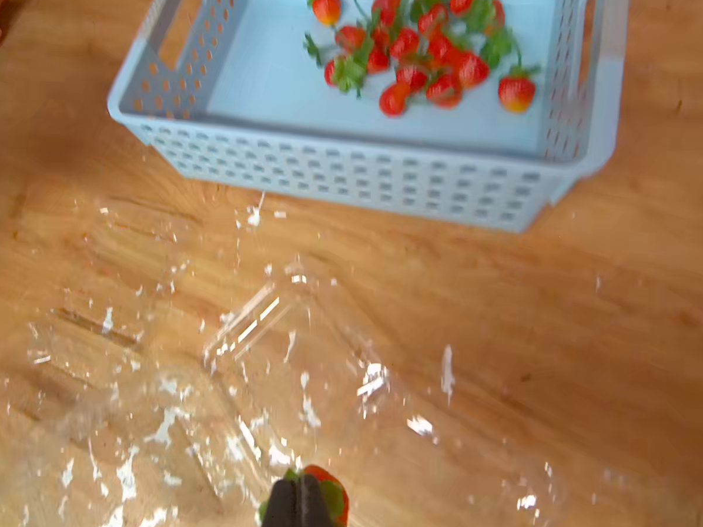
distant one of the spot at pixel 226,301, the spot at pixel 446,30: spot at pixel 446,30
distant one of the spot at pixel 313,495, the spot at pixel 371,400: spot at pixel 371,400
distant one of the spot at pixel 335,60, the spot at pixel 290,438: spot at pixel 335,60
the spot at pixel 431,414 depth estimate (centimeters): 25
